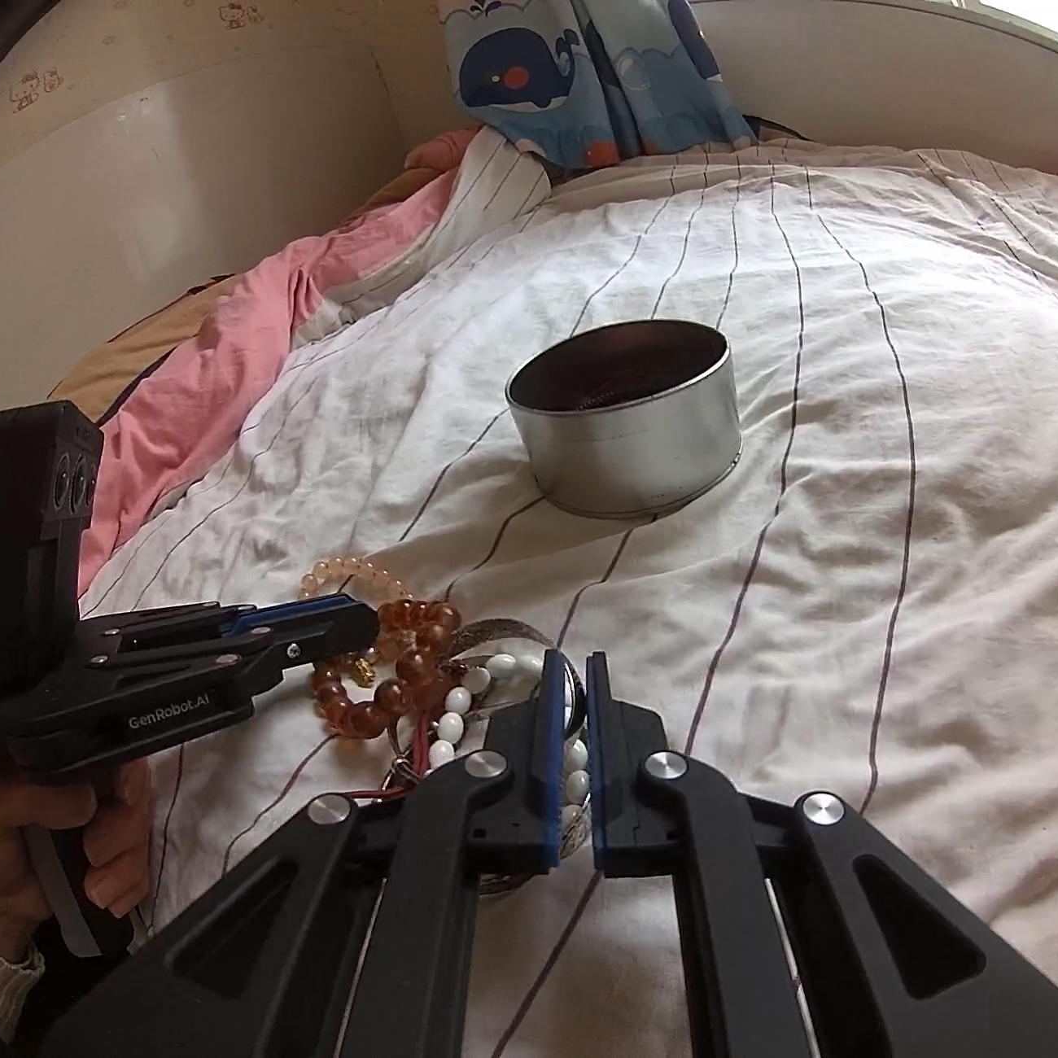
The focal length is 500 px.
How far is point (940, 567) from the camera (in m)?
0.141
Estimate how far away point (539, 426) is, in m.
0.191
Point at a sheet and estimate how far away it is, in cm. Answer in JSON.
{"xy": [940, 530], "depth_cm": 14.7}
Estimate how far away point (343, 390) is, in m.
0.361
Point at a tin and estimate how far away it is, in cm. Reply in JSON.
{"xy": [631, 432], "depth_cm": 17.7}
